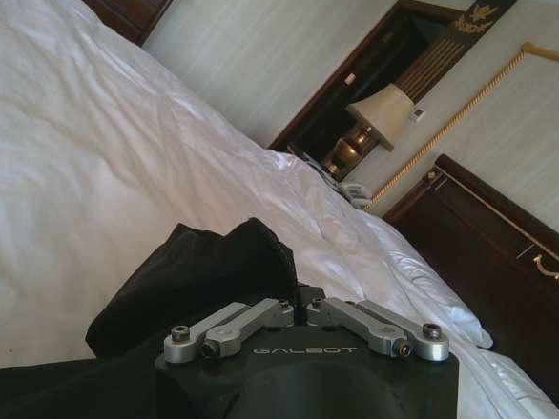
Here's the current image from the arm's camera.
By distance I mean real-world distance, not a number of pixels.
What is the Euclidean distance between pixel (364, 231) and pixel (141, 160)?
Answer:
108.4 centimeters
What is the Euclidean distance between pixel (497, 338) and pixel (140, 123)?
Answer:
173.3 centimeters
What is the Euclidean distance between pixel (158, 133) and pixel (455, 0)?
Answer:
304.0 centimeters
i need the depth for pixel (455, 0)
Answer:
291.7 centimeters
